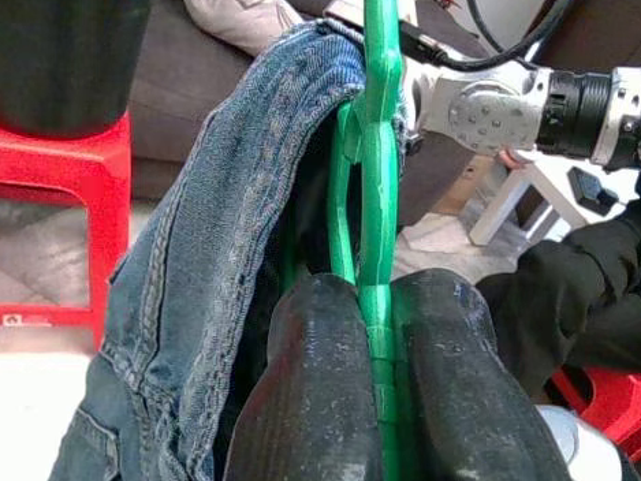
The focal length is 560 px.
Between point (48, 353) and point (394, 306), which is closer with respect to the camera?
point (394, 306)

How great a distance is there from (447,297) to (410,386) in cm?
1.9

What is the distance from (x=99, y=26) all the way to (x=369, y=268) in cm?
68.8

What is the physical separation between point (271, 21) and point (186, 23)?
17.9 centimetres

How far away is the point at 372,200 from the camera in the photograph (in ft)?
0.273

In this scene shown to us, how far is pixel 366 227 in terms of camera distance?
0.084 meters

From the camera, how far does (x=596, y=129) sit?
0.344 m

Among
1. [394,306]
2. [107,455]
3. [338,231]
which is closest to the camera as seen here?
[394,306]

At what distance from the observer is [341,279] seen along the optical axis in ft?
0.290

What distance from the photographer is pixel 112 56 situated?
0.708 metres

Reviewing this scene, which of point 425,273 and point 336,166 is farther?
point 336,166

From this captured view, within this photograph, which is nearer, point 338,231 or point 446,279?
point 446,279

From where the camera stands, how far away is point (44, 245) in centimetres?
112.7

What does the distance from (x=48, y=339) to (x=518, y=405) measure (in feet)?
3.455

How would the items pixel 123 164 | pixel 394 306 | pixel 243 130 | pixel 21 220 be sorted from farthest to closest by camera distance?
pixel 21 220 > pixel 123 164 > pixel 243 130 > pixel 394 306

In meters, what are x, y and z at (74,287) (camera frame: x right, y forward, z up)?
(-0.483, 1.078, -0.093)

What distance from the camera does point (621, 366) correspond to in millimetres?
856

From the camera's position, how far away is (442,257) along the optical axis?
5.255ft

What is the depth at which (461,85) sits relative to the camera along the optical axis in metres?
0.355

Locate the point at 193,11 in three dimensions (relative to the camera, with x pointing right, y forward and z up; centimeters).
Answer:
(-26.2, 115.1, 47.1)

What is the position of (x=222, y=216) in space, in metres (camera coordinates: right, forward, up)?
(-0.030, 0.168, 0.007)

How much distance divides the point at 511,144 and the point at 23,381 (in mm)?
864

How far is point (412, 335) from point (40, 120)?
2.566 feet
